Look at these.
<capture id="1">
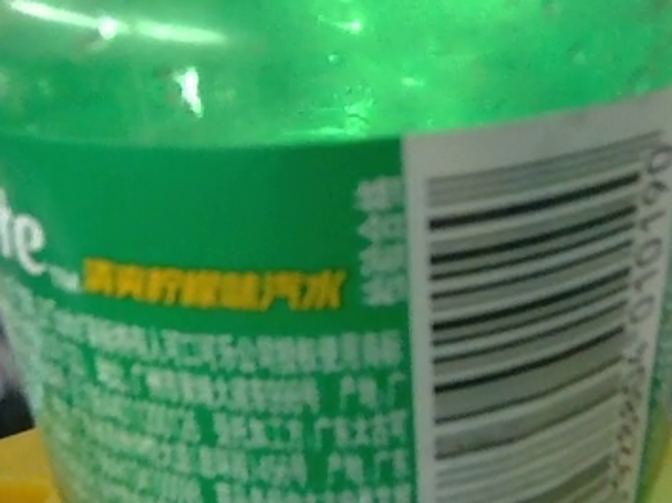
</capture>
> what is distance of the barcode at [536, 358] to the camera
Roughly 2.0 in.
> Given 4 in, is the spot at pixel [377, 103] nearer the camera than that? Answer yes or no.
yes
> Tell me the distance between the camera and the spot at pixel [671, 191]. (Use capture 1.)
Looks like 2.1 in.
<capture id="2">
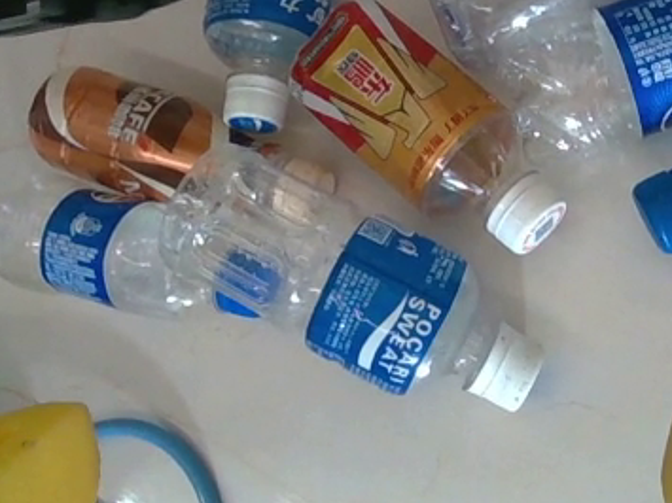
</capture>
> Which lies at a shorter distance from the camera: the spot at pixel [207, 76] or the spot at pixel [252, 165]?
The spot at pixel [252, 165], I think.
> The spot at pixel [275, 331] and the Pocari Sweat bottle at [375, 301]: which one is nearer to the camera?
The Pocari Sweat bottle at [375, 301] is in front.
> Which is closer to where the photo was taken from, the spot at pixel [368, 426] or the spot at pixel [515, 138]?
Closer: the spot at pixel [515, 138]
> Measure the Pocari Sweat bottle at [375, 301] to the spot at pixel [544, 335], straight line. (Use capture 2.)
Looks like 3.3 in.
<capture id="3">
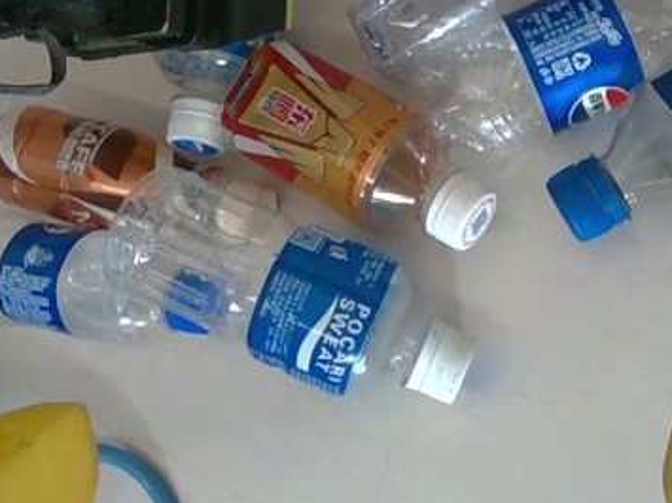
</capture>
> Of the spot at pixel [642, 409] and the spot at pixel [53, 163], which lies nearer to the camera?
The nearer one is the spot at pixel [642, 409].
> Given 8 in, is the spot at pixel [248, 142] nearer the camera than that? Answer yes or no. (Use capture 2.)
no
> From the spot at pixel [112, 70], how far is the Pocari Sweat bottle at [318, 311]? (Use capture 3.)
Roughly 10.0 in in a straight line.
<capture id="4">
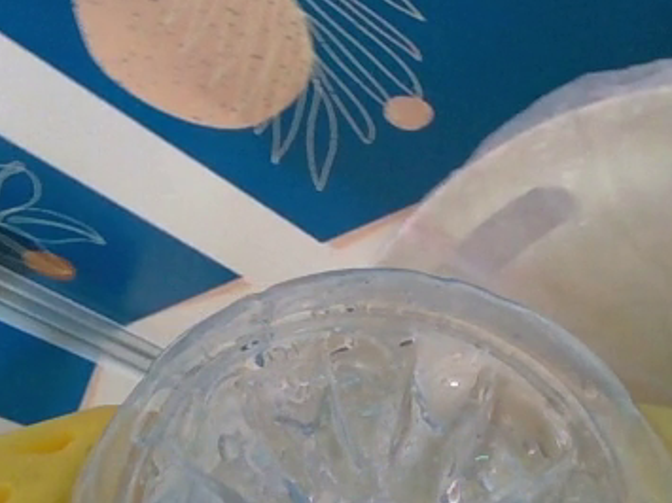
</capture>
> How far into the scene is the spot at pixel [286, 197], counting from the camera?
Maybe 25.3 in.
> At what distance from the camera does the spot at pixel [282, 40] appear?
About 19.2 in.
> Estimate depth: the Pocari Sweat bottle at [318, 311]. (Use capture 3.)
Roughly 11.7 in.
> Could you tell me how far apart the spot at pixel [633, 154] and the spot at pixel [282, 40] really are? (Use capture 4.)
Roughly 10.9 in.
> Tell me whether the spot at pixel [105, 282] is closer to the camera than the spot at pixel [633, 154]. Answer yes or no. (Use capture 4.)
no
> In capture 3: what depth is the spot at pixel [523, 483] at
Its depth is about 12.4 in.
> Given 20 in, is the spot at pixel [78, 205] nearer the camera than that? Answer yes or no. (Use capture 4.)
no
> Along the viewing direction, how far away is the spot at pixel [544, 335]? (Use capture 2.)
It's 12.5 in away.
